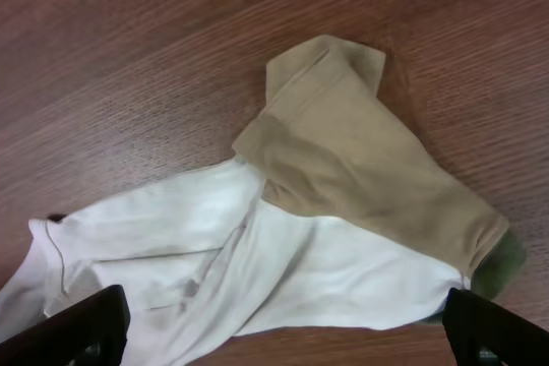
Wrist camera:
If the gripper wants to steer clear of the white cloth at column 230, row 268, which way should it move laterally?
Right
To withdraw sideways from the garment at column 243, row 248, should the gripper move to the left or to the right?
Right
